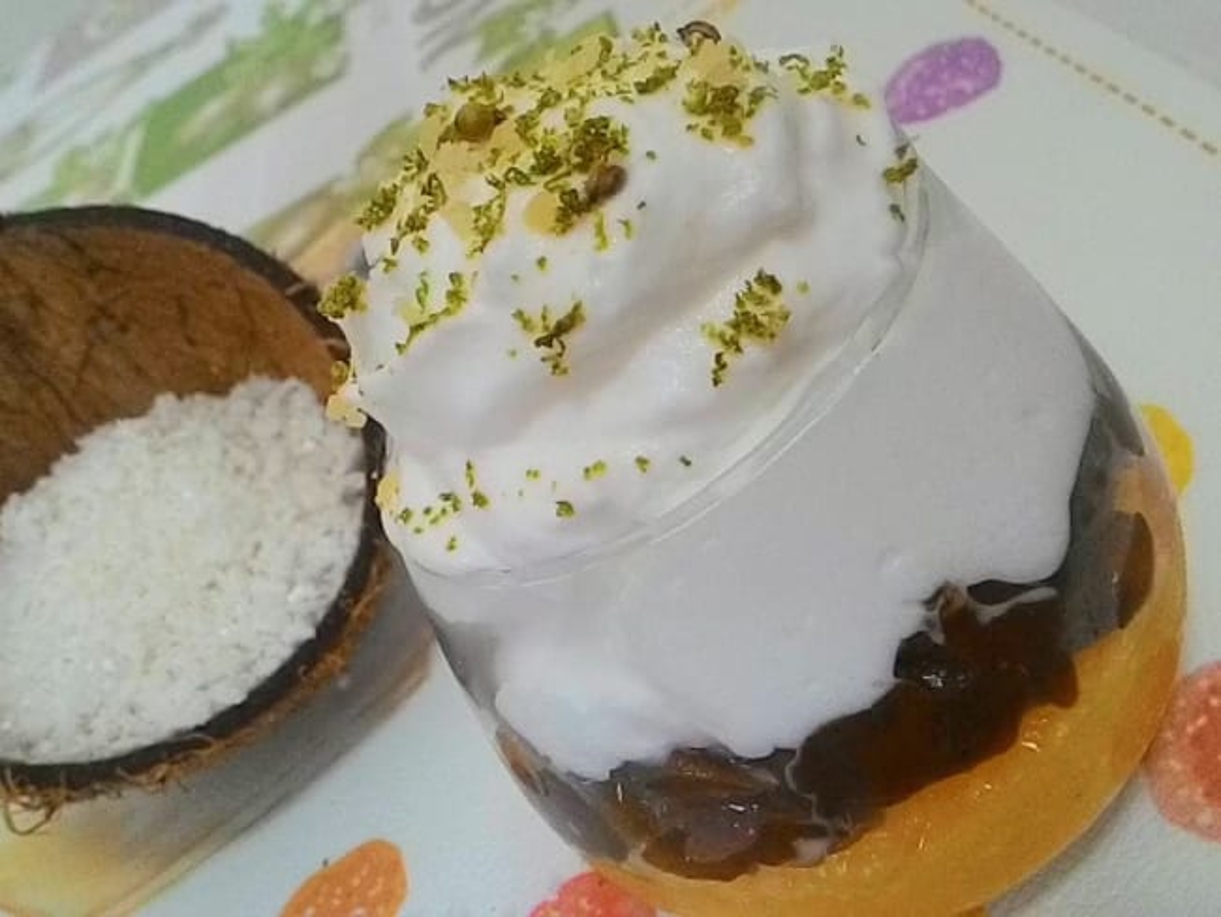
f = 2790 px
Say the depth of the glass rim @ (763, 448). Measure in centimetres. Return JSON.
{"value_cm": 30.0}
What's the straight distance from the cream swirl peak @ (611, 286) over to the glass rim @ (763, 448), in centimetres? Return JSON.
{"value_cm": 2.4}
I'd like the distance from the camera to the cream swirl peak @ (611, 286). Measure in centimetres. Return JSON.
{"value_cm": 29.8}
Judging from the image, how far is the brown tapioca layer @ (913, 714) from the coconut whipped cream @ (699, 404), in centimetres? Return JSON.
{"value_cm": 4.3}
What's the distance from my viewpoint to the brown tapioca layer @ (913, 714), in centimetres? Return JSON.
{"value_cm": 30.9}
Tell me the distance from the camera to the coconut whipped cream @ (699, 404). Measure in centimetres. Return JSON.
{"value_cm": 29.7}
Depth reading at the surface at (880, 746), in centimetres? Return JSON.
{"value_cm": 31.1}
